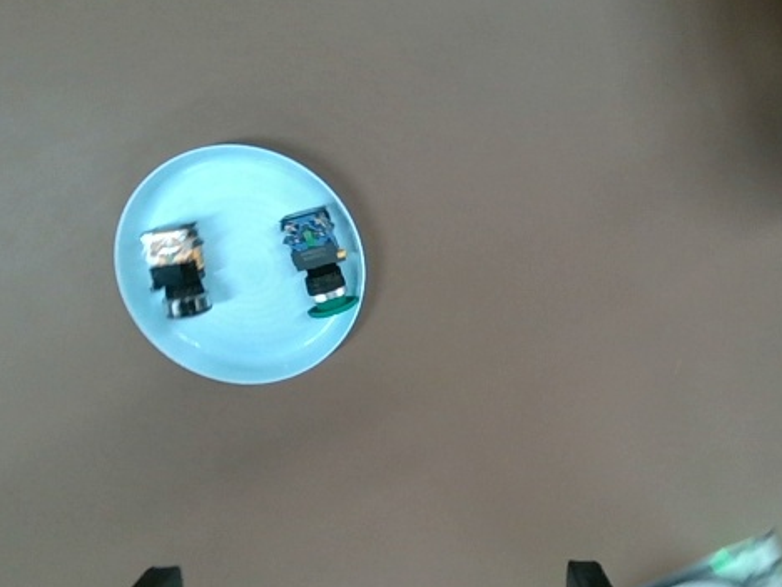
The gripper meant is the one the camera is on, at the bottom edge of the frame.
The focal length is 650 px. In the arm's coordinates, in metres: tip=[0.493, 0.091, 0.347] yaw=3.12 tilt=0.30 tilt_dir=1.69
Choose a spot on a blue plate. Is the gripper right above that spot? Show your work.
Blue plate: at (256, 336)
Where the gripper would land: (383, 236)
Offset right in the picture: about -0.106 m
Offset up in the picture: about -0.078 m
Picture right, in the arm's axes = (cos(yaw), sin(yaw)) = (cos(3.12), sin(3.12)) = (-1.000, 0.022)
Picture up, in the arm's axes = (-sin(yaw), cos(yaw)) = (-0.022, -1.000)
Move = offset right * picture right + offset up * picture up = -0.106 * (-1.000, 0.022) + (-0.078) * (-0.022, -1.000) = (0.108, 0.076) m
New position = tip + move = (0.493, 0.091) + (0.108, 0.076) = (0.601, 0.167) m
Distance to move = sqrt(0.108^2 + 0.076^2) = 0.132 m
Lined up (within 0.02 m)? 0.132 >= 0.02, so no
